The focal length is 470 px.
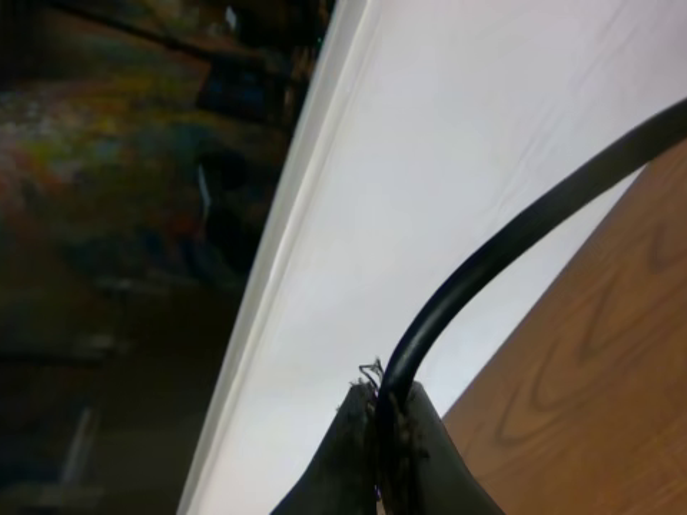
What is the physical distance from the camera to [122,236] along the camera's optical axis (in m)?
1.730

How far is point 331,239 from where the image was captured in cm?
51.5

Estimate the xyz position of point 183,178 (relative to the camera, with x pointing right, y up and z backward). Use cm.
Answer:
(-70.5, 35.5, -212.3)

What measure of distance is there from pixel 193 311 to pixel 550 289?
124.6cm

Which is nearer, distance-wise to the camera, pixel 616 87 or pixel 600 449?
pixel 616 87

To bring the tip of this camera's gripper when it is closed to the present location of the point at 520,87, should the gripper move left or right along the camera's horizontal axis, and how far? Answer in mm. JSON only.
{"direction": "right", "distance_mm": 162}

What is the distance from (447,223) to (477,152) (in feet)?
0.297

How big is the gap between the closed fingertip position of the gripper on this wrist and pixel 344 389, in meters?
0.628

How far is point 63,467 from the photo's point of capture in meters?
1.101

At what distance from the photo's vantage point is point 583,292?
0.556m

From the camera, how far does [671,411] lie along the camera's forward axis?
429mm

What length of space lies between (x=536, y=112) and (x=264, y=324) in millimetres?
394

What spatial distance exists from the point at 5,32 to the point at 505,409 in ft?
7.493

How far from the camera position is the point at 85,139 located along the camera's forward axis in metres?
2.097

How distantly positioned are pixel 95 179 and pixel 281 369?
1.621 metres

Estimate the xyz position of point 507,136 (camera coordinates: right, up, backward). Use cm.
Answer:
(16.7, 12.3, -46.0)

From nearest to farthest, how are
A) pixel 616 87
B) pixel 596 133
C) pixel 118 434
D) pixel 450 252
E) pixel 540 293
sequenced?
pixel 616 87 → pixel 596 133 → pixel 450 252 → pixel 540 293 → pixel 118 434

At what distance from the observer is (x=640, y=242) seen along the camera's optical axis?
0.492 meters

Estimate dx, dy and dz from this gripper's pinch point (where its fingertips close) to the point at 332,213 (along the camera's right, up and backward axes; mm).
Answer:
(-17, 81, -399)

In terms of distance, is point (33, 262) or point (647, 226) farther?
point (33, 262)

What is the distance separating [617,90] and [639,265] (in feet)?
0.621

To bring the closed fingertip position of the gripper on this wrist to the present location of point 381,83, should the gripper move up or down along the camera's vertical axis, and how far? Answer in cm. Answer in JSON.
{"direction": "up", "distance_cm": 19.0}

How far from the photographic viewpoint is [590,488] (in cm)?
49.9

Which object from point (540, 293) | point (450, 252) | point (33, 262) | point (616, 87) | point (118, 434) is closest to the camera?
point (616, 87)

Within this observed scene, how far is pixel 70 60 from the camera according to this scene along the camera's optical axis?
2006mm

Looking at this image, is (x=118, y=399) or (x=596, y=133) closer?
(x=596, y=133)

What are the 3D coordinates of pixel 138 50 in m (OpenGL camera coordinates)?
(-0.873, 0.886, -2.039)
